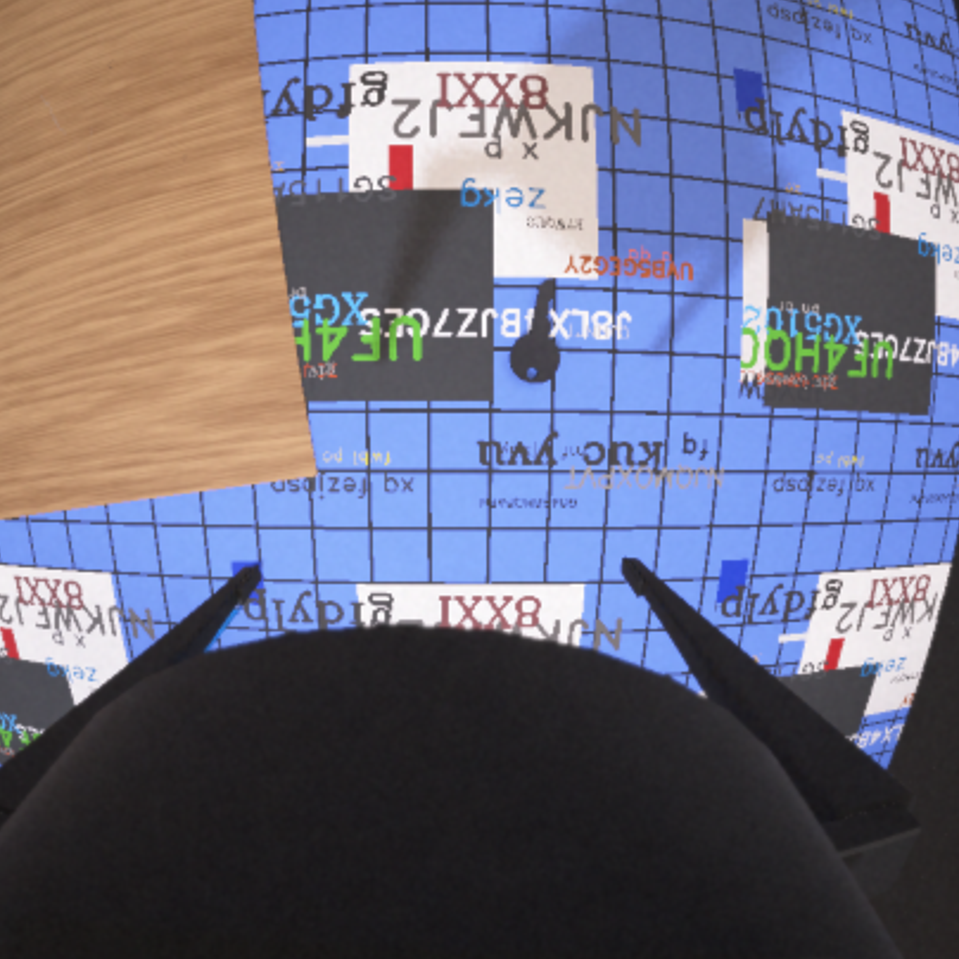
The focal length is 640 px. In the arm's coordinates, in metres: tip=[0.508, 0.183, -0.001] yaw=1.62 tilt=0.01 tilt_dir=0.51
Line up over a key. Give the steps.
Key: pixel (537, 343)
Where the gripper would land: (442, 484)
Offset right in the image ≈ 0.036 m
Offset up in the image ≈ 0.052 m
Image right, in the arm's axes = (cos(yaw), sin(yaw)) = (cos(1.62), sin(1.62)) = (-0.049, 0.999)
Image up, in the arm's axes = (-sin(yaw), cos(yaw)) = (-0.999, -0.049)
Move = offset right · image right + offset up · image up = 0.036 · (-0.049, 0.999) + 0.052 · (-0.999, -0.049) = (-0.054, 0.033) m
Goal = tip + move = (0.508, 0.183) + (-0.054, 0.033) = (0.454, 0.216) m
Distance to move = √((-0.054)² + 0.033²) = 0.063 m
Lined up before the move (within 0.02 m)? 0.063 ≥ 0.02, so no
